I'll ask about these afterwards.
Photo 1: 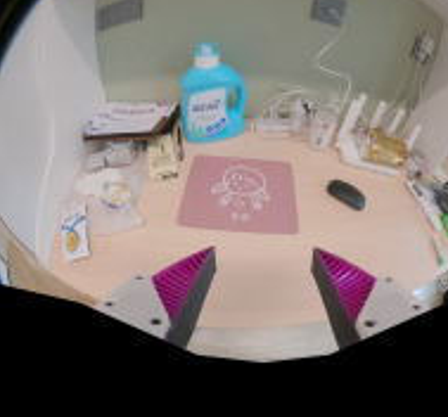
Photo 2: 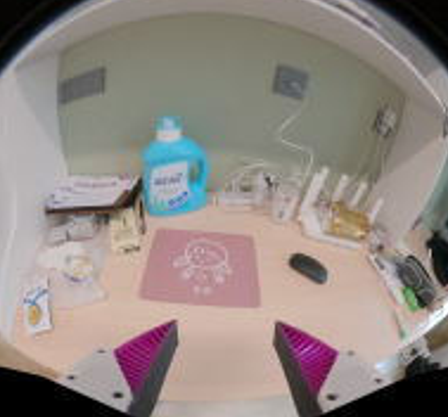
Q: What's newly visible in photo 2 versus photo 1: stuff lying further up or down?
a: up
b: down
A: a: up
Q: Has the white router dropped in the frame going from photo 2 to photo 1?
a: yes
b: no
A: b: no
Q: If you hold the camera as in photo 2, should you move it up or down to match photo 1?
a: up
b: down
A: b: down
